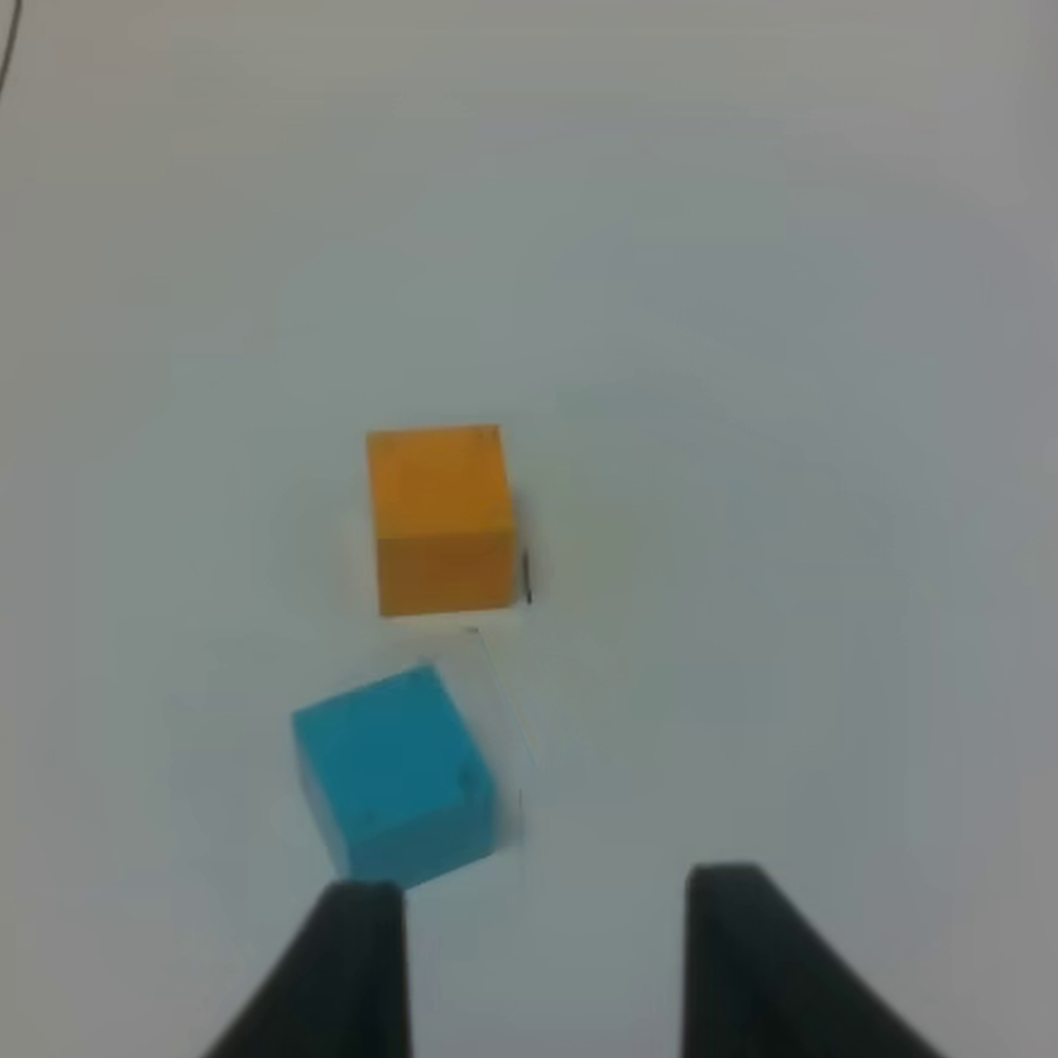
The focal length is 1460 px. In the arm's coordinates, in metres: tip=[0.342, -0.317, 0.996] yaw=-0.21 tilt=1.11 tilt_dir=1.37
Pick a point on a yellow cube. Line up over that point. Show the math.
Yellow cube: pixel (443, 515)
Spot straight below the gripper: below the picture
Error right in the picture ~ -0.007 m
Error up in the picture ~ 0.232 m
Picture right, in the arm's axes = (cos(yaw), sin(yaw)) = (cos(-0.21), sin(-0.21)) = (0.978, -0.208)
Picture up, in the arm's axes = (-sin(yaw), cos(yaw)) = (0.208, 0.978)
Move = error right * picture right + error up * picture up = -0.007 * (0.978, -0.208) + 0.232 * (0.208, 0.978) = (0.041, 0.228) m
Goal = tip + move = (0.342, -0.317) + (0.041, 0.228) = (0.383, -0.089) m
Distance to move = sqrt(0.041**2 + 0.228**2) = 0.232 m
Lined up already (within 0.02 m)? 0.232 >= 0.02, so no
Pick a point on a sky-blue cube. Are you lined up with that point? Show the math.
Sky-blue cube: pixel (395, 775)
Spot straight below the gripper: below the picture
Error right in the picture ~ -0.020 m
Error up in the picture ~ 0.147 m
Picture right, in the arm's axes = (cos(yaw), sin(yaw)) = (cos(-0.21), sin(-0.21)) = (0.978, -0.208)
Picture up, in the arm's axes = (-sin(yaw), cos(yaw)) = (0.208, 0.978)
Move = error right * picture right + error up * picture up = -0.020 * (0.978, -0.208) + 0.147 * (0.208, 0.978) = (0.011, 0.148) m
Goal = tip + move = (0.342, -0.317) + (0.011, 0.148) = (0.353, -0.169) m
Distance to move = sqrt(0.011**2 + 0.148**2) = 0.148 m
Lined up (within 0.02 m)? 0.148 >= 0.02, so no
